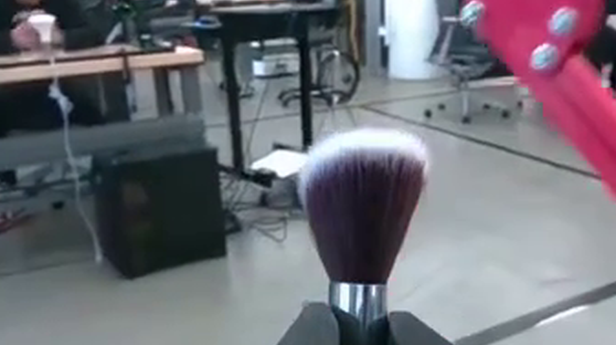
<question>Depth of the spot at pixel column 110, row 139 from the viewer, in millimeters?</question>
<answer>~2437 mm</answer>
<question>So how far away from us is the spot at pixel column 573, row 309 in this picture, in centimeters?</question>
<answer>~198.0 cm</answer>
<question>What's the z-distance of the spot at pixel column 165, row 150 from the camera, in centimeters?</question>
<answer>~233.6 cm</answer>
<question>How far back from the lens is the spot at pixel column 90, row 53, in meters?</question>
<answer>~2.571 m</answer>
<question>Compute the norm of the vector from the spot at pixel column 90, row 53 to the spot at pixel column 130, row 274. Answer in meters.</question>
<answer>~0.962 m</answer>
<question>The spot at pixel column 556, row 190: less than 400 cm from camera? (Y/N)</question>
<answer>Y</answer>
